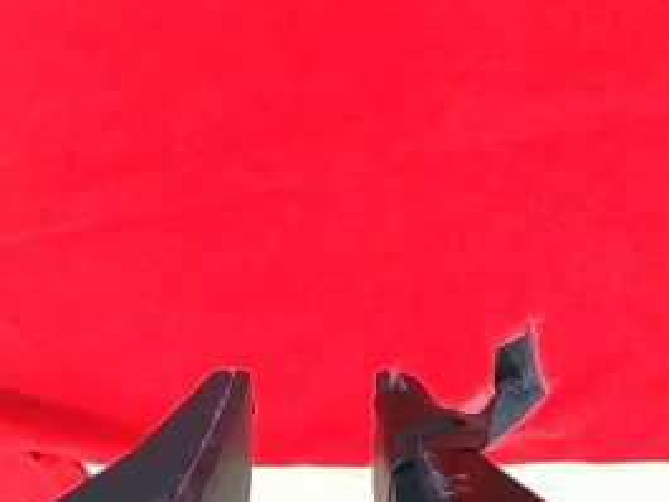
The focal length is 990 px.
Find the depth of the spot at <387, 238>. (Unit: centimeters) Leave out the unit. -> 33
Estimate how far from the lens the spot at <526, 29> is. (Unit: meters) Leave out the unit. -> 0.29
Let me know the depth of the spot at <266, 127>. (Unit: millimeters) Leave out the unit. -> 325
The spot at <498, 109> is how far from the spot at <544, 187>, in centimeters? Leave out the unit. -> 3
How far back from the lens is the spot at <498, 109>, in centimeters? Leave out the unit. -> 30
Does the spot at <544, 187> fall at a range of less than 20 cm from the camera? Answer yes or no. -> No.
